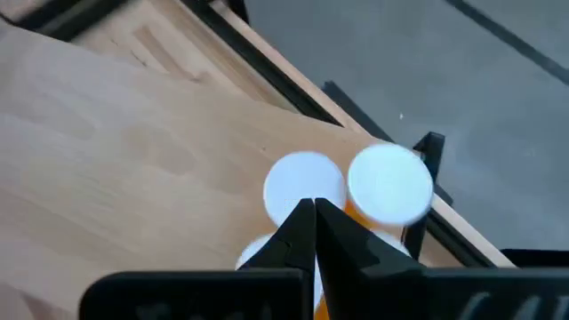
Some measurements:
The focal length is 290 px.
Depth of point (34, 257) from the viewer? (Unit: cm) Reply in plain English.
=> The camera is separated from point (34, 257) by 21.0 centimetres.
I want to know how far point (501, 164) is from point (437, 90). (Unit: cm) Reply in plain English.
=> In the real scene, point (501, 164) and point (437, 90) are separated by 41.8 centimetres, point to point.
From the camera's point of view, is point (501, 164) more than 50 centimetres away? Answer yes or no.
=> yes
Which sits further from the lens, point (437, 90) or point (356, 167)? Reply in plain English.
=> Between point (356, 167) and point (437, 90), the more distant from the lens is point (437, 90).
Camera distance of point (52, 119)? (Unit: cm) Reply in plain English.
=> Point (52, 119) has a depth from the camera of 24.0 centimetres.
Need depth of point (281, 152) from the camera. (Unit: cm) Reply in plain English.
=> In camera coordinates, point (281, 152) has a depth of 22.6 centimetres.
